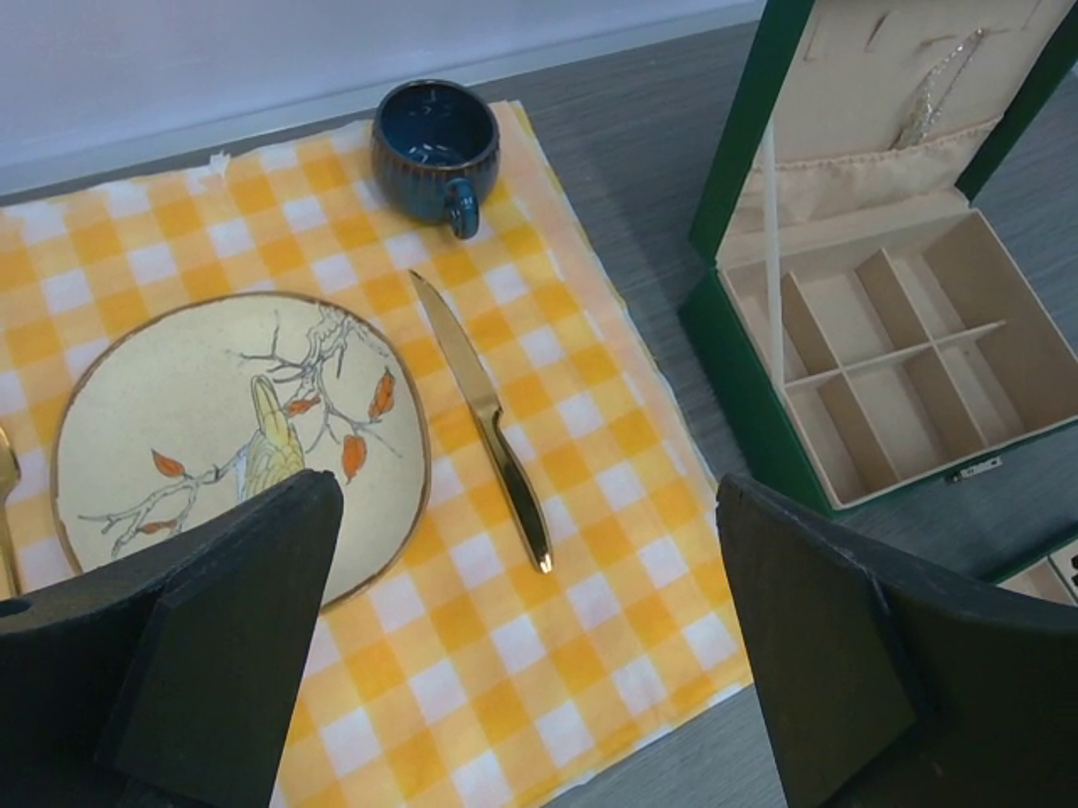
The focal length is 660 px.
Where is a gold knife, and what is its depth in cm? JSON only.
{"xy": [474, 379], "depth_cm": 42.2}
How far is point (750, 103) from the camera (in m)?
0.345
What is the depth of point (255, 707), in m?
0.105
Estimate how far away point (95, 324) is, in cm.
39.3
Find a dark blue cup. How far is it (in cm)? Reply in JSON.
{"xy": [435, 130], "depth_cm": 45.5}
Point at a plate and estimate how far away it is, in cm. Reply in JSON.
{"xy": [241, 391], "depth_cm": 38.7}
